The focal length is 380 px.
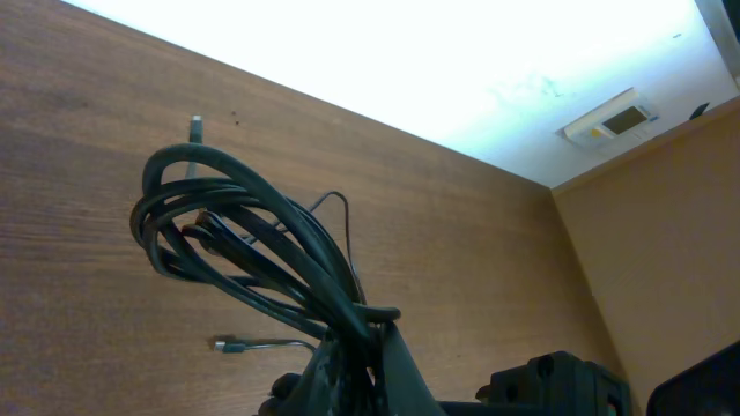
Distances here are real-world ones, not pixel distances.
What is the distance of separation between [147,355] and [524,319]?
51.7cm

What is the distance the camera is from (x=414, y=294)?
45.9cm

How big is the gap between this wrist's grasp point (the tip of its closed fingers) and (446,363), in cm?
38.7

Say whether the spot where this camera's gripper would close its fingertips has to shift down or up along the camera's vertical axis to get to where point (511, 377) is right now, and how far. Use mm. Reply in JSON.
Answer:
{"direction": "down", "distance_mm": 33}

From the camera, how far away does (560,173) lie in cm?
83.7

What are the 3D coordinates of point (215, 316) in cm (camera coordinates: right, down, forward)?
(-12.6, 8.8, 30.5)

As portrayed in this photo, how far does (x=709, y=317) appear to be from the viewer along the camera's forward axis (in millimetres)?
653

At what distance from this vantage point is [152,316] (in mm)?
277

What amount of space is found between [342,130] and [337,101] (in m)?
0.043

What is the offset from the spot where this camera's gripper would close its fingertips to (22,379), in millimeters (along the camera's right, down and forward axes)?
(-206, 68, 127)

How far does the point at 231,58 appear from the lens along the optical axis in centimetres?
42.5

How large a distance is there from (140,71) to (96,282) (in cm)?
20.8

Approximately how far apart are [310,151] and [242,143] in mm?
86

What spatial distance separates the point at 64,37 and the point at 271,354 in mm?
329

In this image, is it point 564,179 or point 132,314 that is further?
point 564,179

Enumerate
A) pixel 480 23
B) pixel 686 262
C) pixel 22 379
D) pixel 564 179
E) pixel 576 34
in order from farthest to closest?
pixel 564 179 → pixel 686 262 → pixel 576 34 → pixel 480 23 → pixel 22 379

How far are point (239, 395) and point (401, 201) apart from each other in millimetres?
315

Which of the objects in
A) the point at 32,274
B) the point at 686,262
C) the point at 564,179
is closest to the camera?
the point at 32,274

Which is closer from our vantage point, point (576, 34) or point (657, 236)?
point (576, 34)

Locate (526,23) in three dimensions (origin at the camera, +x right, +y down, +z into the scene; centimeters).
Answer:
(18.9, -22.4, 45.1)

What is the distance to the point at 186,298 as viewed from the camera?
0.297m

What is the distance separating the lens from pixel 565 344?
630 mm

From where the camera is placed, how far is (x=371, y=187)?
49.4cm

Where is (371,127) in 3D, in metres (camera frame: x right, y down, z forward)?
(0.001, -0.119, 0.551)

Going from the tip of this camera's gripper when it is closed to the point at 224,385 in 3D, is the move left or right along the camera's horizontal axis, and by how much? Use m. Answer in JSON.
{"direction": "left", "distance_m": 0.111}

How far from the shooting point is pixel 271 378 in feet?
1.020

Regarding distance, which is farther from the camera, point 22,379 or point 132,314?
point 132,314
